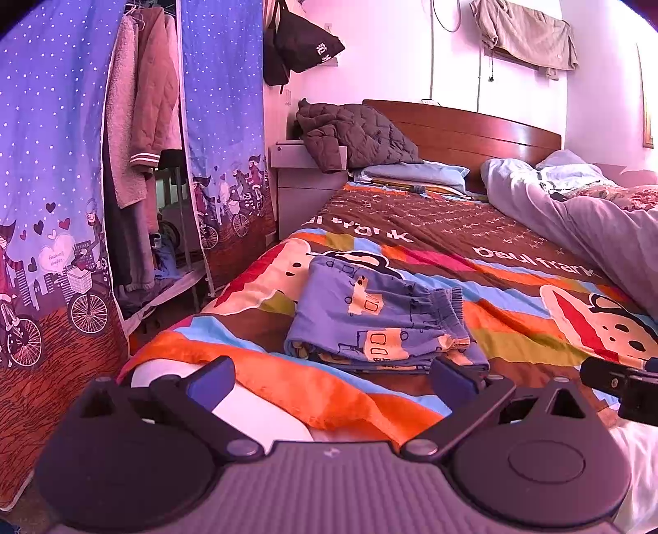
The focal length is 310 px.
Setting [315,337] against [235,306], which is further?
[235,306]

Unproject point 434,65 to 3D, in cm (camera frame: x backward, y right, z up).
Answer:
(-163.8, 71.8, 153.9)

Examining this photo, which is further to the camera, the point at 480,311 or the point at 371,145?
the point at 371,145

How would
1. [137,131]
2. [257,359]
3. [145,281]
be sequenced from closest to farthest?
[257,359] → [137,131] → [145,281]

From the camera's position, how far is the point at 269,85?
53.12 inches

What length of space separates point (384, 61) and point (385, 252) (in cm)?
184.2

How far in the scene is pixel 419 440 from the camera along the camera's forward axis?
6.2cm

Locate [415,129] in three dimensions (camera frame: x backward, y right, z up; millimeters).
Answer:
(-1789, 550, 1038)

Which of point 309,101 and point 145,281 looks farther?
point 309,101

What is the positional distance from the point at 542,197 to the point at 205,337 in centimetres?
125.2

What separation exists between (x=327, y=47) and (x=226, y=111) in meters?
0.711

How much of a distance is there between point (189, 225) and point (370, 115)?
1358 mm

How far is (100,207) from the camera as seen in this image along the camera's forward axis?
52.8 centimetres

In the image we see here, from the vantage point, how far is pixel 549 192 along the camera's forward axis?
3.749 ft

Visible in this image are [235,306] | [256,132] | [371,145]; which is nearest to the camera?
[235,306]

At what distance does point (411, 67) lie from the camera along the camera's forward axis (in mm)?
1680

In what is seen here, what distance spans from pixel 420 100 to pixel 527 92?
0.850 meters

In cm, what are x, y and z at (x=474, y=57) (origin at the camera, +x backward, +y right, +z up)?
(-153.5, 101.1, 161.6)

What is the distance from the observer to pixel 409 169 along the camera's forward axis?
5.232 ft

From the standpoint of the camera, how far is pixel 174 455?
5.1cm

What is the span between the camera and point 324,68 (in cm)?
179.3

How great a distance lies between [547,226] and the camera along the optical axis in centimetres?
88.6

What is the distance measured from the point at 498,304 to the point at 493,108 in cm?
196.8
